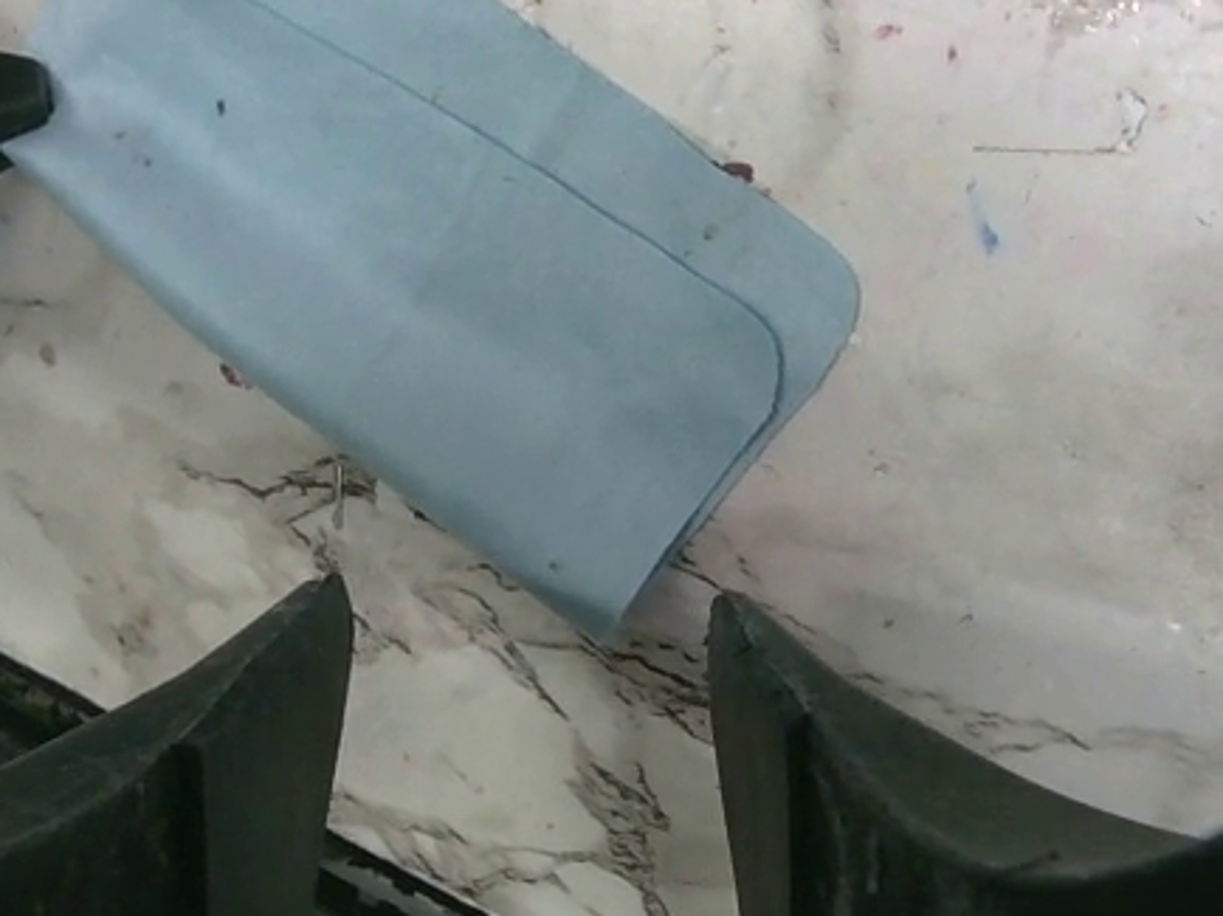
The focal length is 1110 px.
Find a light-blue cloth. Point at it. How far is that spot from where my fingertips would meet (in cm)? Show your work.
Where the fingertips would meet: at (523, 621), depth ≈ 14.9 cm
Light-blue cloth: at (449, 243), depth ≈ 17.4 cm
Ahead = object depth - fingertip depth = 17.4 - 14.9 = 2.5 cm
Right of the fingertips ≈ -1.3 cm
Down from the fingertips ≈ -5.6 cm
Total distance = sqrt(ahead^2 + right^2 + down^2) = sqrt(2.5^2 + (-1.3)^2 + (-5.6)^2) = 6.3 cm
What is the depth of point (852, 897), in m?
0.07
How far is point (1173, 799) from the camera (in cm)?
16.1
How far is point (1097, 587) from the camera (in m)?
0.16
